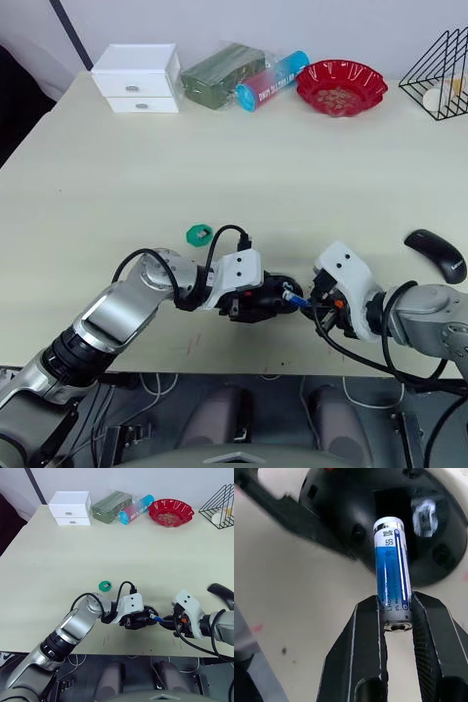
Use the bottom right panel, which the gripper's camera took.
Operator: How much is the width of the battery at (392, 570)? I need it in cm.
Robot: 1.3 centimetres
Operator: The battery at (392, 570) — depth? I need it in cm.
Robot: 10.0 centimetres
